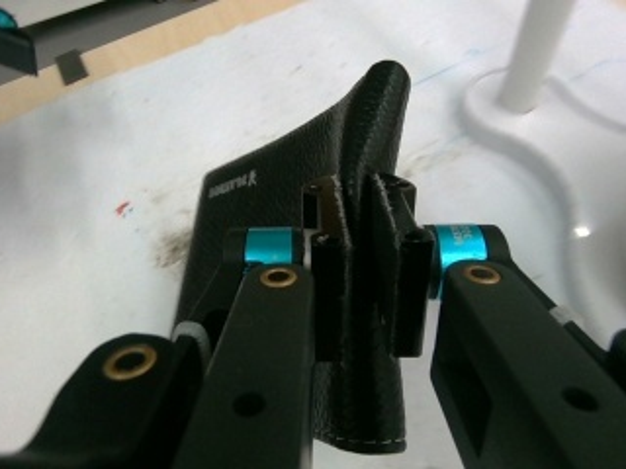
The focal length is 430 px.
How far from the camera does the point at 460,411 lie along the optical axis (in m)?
0.073

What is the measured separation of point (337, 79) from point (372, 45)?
42 millimetres

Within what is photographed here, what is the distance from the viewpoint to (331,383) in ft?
0.341

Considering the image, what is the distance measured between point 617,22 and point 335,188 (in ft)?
0.963

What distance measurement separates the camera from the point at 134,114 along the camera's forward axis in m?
0.293

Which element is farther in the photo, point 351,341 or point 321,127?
point 321,127

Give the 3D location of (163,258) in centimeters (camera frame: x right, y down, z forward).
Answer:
(-7.9, 1.3, 22.5)

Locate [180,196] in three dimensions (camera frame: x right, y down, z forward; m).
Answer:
(-0.076, -0.022, 0.247)

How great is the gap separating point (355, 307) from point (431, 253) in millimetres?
29

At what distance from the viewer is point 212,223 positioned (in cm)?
18.2

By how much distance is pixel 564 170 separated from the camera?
20.7 centimetres

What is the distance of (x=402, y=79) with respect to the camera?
16.3 cm

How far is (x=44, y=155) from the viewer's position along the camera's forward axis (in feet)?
0.927

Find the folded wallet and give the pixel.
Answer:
[298,184]

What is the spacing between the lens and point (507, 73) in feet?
0.737

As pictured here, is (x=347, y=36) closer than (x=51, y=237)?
No

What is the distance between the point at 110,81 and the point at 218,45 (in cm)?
8.4

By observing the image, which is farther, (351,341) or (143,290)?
(143,290)
